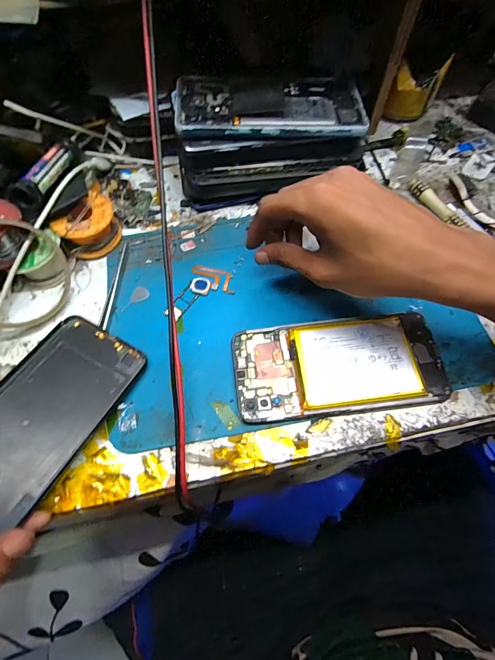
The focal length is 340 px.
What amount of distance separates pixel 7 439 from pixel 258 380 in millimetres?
174

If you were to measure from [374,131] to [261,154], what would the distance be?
0.172 m

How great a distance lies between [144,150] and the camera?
1.172 ft

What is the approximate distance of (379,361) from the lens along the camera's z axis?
0.829 ft

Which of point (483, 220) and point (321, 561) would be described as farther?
point (321, 561)

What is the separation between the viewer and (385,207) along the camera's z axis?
0.636ft

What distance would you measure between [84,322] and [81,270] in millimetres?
65

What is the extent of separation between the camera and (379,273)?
20.1 centimetres

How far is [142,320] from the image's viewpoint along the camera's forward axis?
0.912 feet

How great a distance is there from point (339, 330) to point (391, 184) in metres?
0.189

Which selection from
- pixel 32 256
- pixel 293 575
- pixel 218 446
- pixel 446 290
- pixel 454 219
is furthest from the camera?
pixel 293 575

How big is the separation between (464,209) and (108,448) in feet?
1.230

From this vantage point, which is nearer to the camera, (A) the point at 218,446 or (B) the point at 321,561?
(A) the point at 218,446

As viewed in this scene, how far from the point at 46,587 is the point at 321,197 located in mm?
447

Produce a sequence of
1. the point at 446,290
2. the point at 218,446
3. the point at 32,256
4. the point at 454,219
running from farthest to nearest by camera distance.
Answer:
the point at 454,219 > the point at 32,256 > the point at 218,446 > the point at 446,290

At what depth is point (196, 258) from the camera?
308mm

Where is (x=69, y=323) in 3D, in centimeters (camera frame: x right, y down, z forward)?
(-14.1, -0.5, 26.6)

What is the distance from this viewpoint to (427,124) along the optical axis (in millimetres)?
380

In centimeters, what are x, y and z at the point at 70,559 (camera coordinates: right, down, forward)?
(-18.0, 23.4, 34.3)

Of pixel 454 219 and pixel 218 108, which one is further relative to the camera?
pixel 454 219

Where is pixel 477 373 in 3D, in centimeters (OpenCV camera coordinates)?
(17.3, 3.3, 25.4)

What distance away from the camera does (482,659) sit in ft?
1.141

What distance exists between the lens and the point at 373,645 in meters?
0.355
